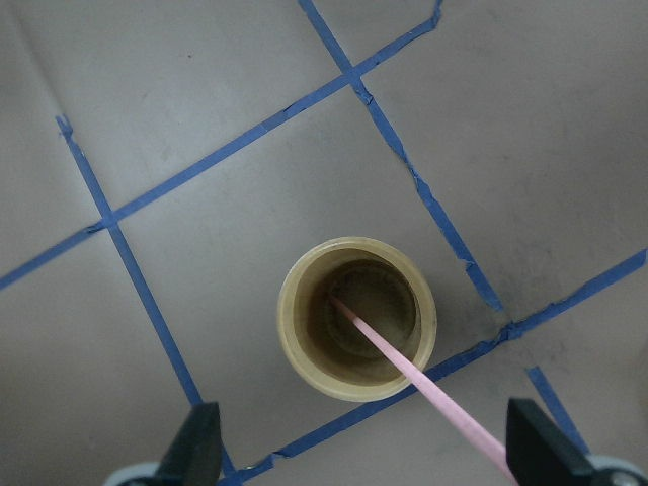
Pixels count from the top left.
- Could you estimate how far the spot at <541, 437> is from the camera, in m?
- Estimated at 0.122 meters.
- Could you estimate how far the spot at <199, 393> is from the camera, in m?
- Estimated at 0.377 meters.
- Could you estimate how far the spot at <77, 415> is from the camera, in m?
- Estimated at 0.390 meters.
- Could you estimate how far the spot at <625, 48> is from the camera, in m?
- Estimated at 0.357 meters.
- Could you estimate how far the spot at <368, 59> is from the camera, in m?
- Estimated at 0.387 meters.
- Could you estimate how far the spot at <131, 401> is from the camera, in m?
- Estimated at 0.385 meters.
